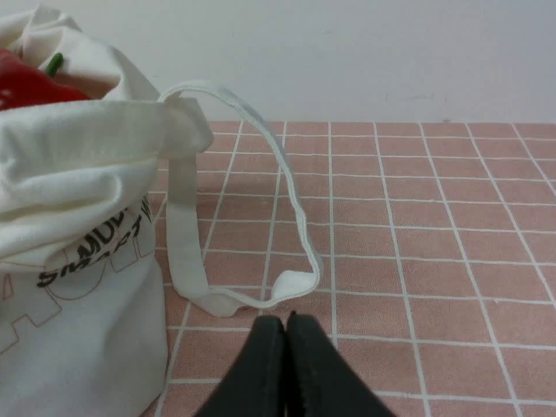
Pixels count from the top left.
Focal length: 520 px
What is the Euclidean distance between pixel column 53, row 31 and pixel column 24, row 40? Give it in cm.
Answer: 1.7 centimetres
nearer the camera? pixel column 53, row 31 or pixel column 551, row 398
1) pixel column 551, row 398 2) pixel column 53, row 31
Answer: 1
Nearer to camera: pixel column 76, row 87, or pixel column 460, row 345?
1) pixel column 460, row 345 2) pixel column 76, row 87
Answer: 1
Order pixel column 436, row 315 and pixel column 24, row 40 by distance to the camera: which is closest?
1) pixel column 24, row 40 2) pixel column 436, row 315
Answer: 1
